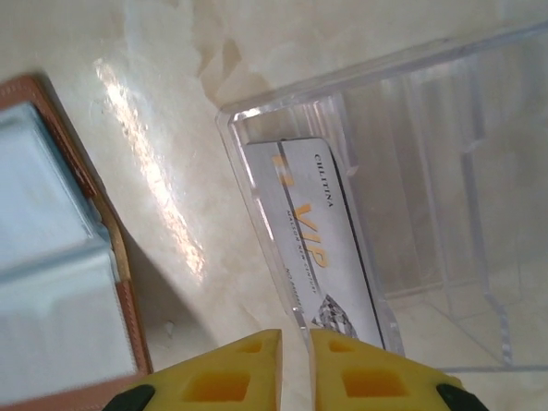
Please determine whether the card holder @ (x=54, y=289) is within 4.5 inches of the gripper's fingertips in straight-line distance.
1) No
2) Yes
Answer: 1)
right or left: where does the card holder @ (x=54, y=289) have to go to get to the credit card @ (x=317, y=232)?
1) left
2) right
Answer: 2)
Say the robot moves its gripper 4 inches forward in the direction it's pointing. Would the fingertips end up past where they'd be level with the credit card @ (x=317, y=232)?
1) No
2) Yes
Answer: 2)
